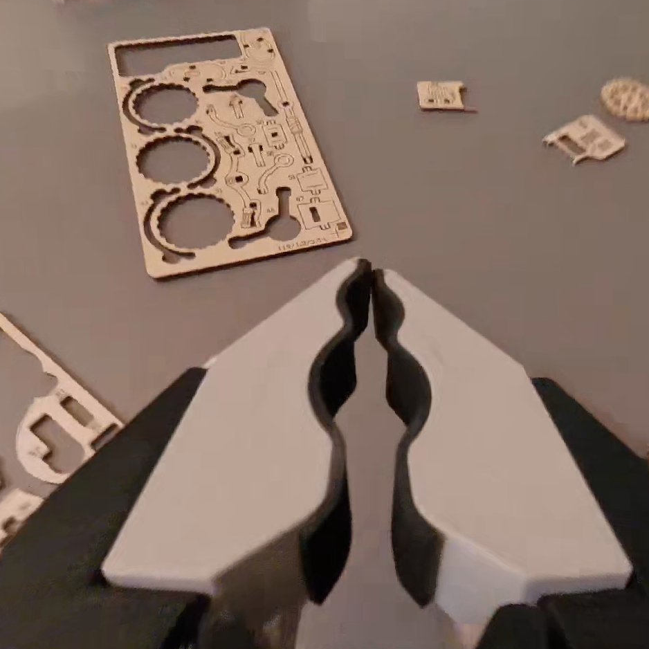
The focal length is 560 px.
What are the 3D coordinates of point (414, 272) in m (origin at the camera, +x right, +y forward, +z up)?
(0.043, 0.248, 0.023)

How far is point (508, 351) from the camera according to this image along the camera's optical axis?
0.746 ft

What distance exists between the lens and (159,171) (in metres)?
0.279

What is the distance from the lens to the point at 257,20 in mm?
345

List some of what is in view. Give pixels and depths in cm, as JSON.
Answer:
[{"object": "cut-out sheets", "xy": [224, 150], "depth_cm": 28.3}]

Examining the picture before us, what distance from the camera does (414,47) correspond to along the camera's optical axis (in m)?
0.333

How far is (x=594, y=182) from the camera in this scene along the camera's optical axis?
276 mm

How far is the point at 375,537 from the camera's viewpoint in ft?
0.625

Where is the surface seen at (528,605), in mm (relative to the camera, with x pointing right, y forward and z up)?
(24, 61, -32)

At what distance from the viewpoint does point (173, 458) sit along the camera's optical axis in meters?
0.082

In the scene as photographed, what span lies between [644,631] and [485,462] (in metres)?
0.027

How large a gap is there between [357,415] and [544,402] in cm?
13.1

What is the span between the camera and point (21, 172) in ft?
0.911
